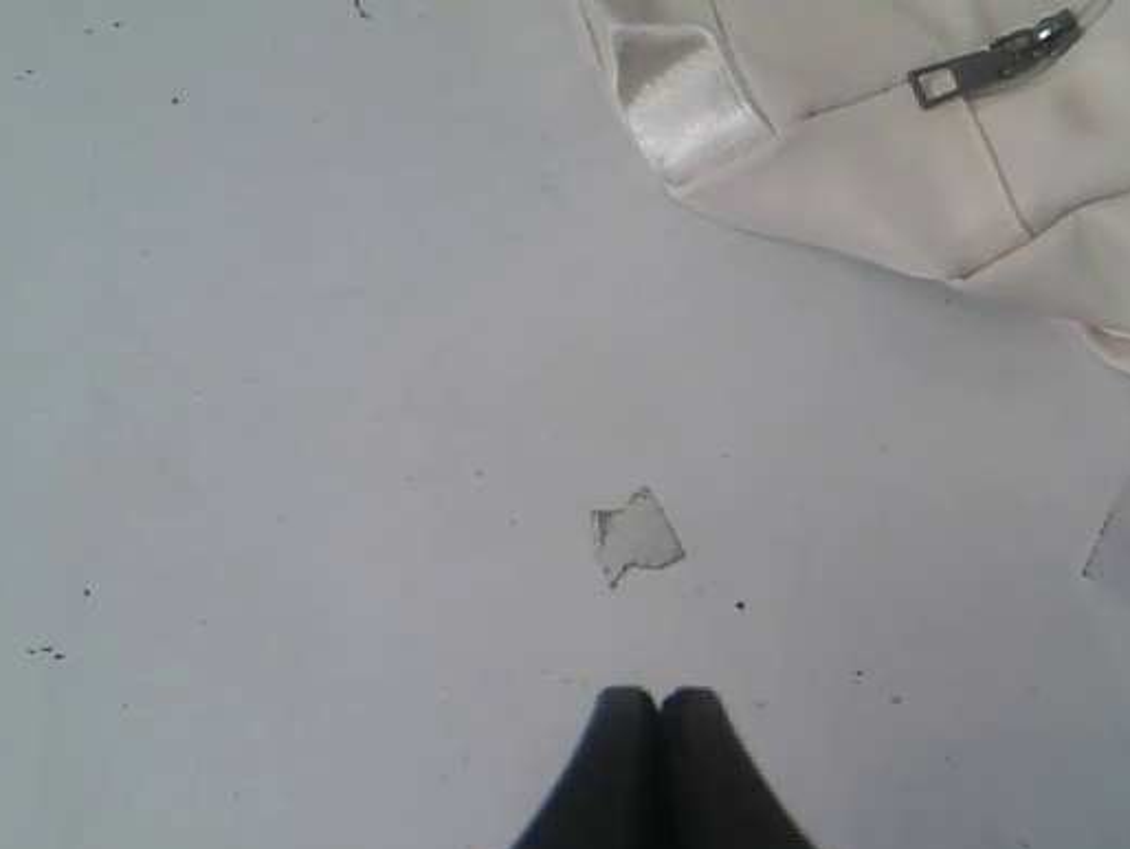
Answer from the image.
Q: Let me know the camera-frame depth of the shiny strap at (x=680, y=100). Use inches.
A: 11.7 inches
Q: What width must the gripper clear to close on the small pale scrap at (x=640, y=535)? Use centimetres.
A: 2.1 centimetres
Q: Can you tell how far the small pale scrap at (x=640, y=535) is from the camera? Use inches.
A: 10.9 inches
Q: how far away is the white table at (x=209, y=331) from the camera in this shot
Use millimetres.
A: 303 millimetres
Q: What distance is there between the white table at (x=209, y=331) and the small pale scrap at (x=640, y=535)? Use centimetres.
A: 13.5 centimetres
